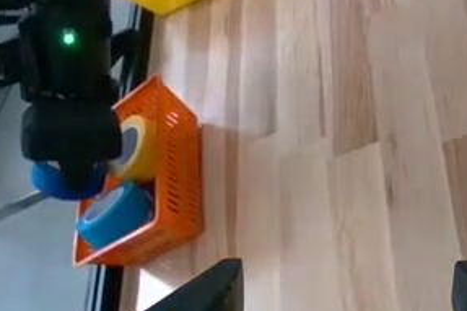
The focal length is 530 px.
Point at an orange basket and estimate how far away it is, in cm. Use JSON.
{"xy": [152, 101], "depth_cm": 47.0}
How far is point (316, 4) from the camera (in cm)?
47.1
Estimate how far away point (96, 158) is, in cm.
37.5
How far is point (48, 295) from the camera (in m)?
2.147
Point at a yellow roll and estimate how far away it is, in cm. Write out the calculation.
Location: (134, 166)
Edges: (131, 179), (139, 116)
Size in the image = √((139 − 131)² + (179 − 116)²) = 64 px
Real size ≈ 5.6 cm
Depth = focal length × real size ÷ size in the image = 530 × 5.6 ÷ 64 = 46.4 cm
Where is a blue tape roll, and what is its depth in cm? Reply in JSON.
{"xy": [119, 212], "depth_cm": 42.8}
